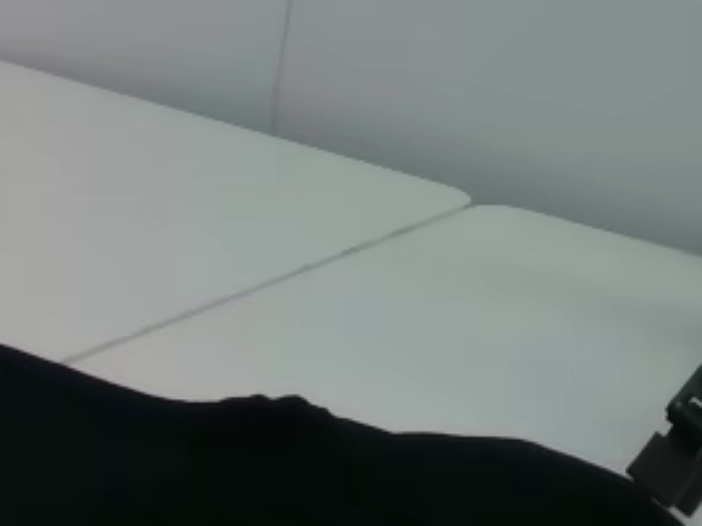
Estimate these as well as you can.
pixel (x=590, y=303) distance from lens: 814 mm
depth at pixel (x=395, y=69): 1015 mm
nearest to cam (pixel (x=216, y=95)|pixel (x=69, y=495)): Pixel (x=69, y=495)
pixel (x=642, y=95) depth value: 949 mm
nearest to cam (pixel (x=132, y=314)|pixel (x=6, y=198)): Pixel (x=132, y=314)
